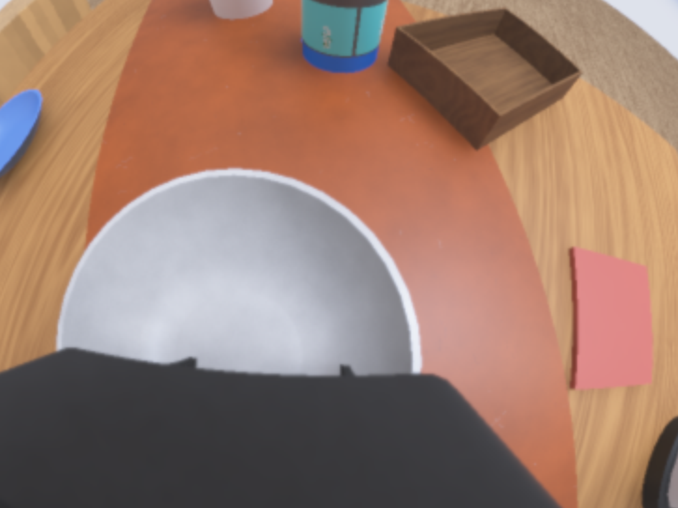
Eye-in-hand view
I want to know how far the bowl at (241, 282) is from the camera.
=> About 15.4 cm
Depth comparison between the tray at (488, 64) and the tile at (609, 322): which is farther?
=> The tray
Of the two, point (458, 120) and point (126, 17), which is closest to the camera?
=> Point (458, 120)
